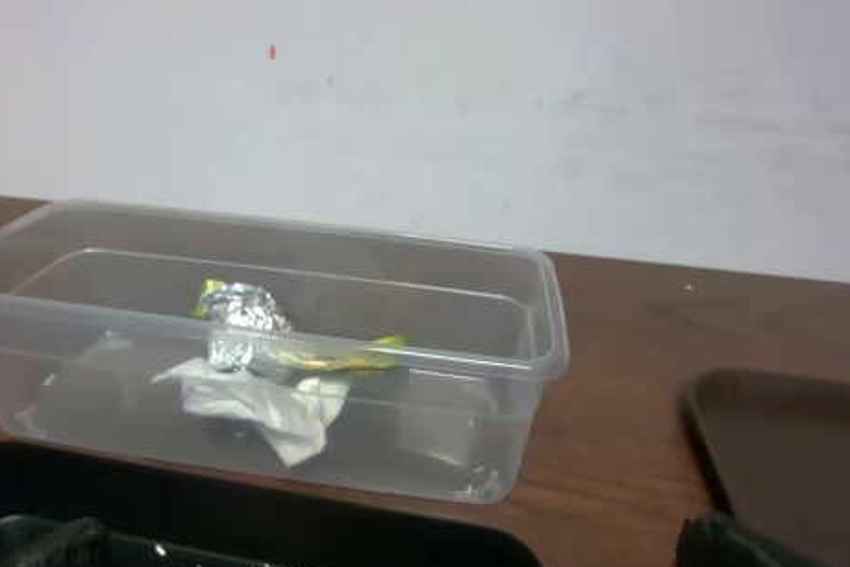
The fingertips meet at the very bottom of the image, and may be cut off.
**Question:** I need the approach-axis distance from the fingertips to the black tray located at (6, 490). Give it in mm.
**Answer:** Approx. 154 mm.

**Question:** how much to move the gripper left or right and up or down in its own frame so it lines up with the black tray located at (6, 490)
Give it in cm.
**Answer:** You'd move 18.9 cm left and 12.1 cm down.

